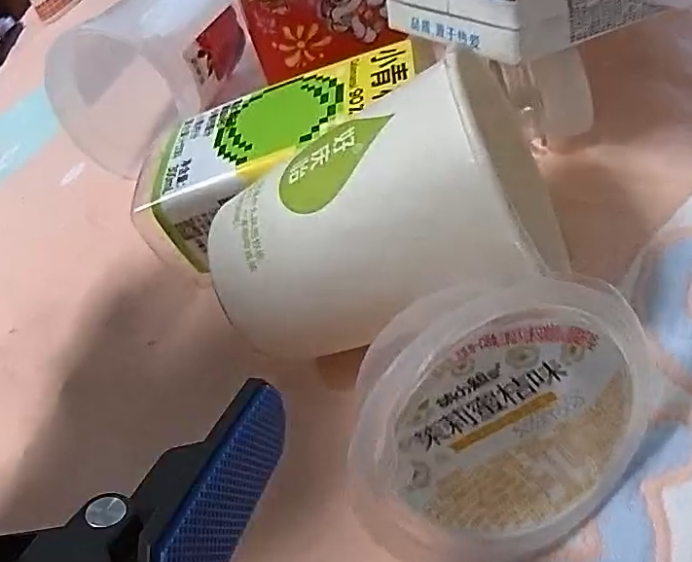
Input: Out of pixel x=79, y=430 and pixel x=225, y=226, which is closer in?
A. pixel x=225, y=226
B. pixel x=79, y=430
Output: A
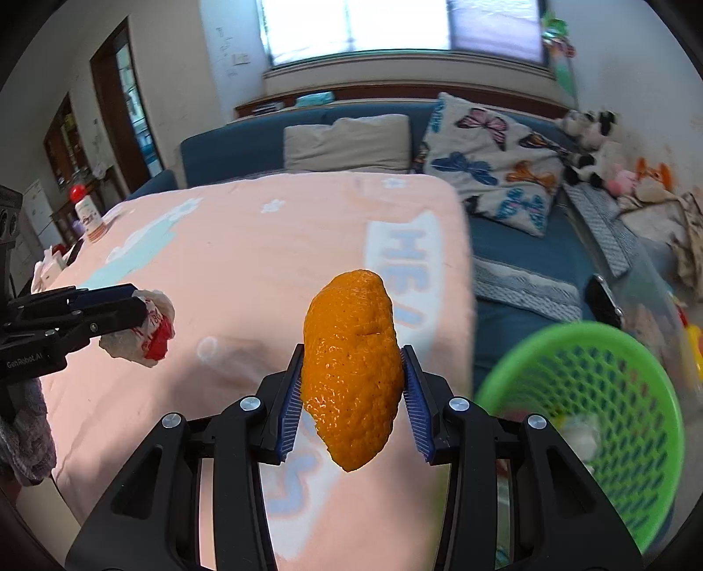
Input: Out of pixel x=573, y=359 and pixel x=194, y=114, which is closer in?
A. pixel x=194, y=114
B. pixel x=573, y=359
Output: B
